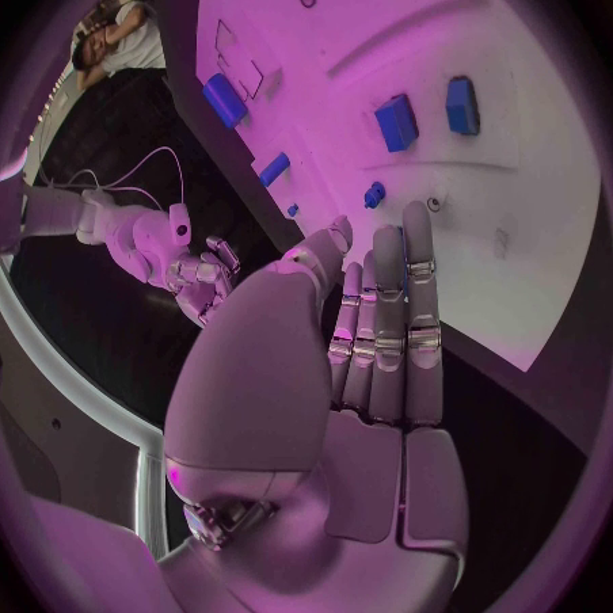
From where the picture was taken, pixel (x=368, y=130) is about 9.9 centimeters away.
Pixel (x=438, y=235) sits 12.1 centimeters from the camera.
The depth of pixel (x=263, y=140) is 21.1 centimeters.
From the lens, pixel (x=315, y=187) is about 19.9 centimeters away.
